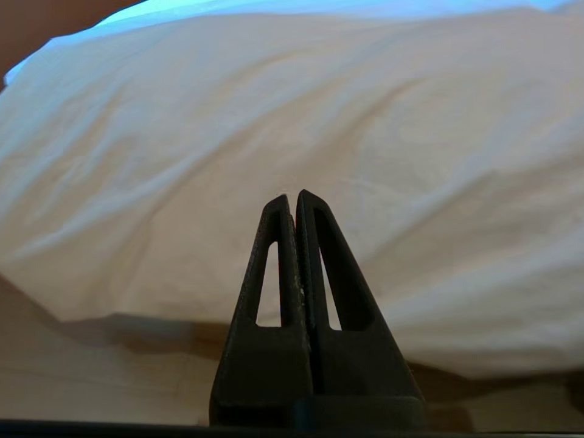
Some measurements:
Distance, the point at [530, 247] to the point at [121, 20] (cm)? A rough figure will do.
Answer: About 67 cm.
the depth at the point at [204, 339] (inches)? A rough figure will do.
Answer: The point at [204, 339] sits about 33 in away.
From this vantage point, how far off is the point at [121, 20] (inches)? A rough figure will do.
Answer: 25 in.
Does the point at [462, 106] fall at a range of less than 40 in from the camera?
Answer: Yes.
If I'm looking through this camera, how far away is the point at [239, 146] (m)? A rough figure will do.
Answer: Estimated at 0.45 m.
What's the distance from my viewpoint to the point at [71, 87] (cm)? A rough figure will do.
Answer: Roughly 51 cm from the viewpoint.
